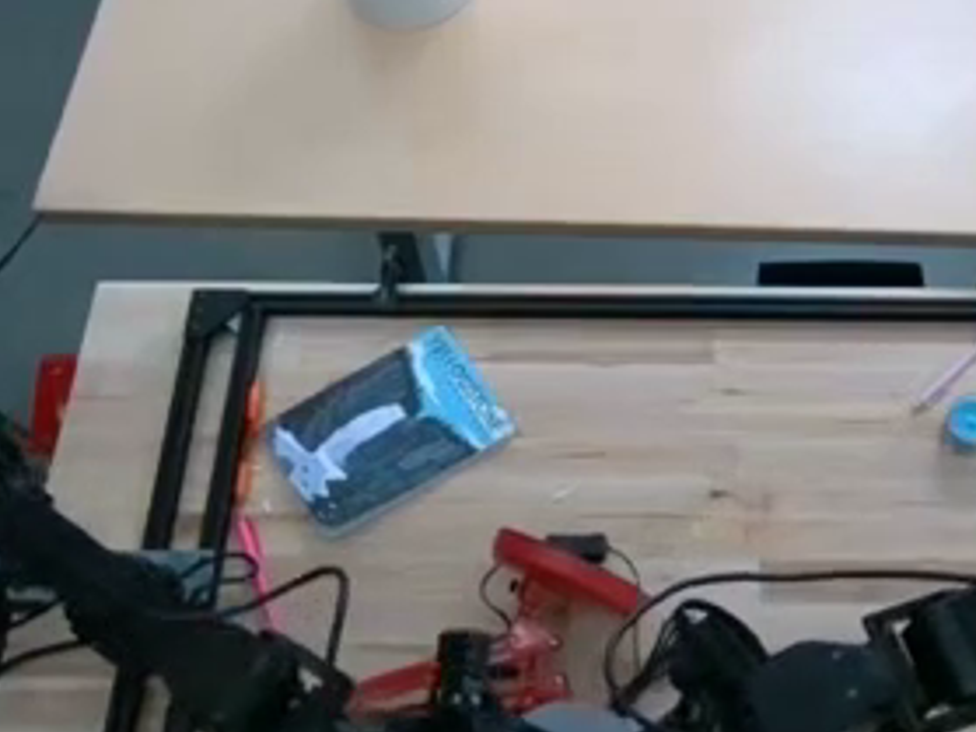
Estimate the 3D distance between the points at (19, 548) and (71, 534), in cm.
2.9
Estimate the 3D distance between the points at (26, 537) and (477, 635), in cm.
30.1
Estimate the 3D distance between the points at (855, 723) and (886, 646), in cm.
7.1
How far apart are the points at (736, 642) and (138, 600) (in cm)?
37.7
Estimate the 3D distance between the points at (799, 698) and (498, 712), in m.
0.28
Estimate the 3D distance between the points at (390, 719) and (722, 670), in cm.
25.1
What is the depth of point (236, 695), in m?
0.71
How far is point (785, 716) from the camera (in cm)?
63.0
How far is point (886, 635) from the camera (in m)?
0.67
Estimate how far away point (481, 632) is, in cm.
81.8
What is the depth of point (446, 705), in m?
0.76
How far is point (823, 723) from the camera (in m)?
0.62
